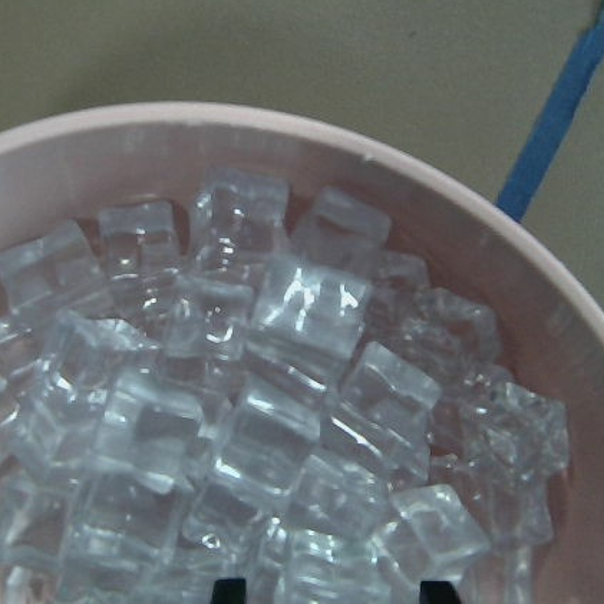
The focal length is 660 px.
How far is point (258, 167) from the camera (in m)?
0.157
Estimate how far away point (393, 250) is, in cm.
16.6
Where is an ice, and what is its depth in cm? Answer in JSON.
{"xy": [342, 231], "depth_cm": 16.2}
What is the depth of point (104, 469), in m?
0.172
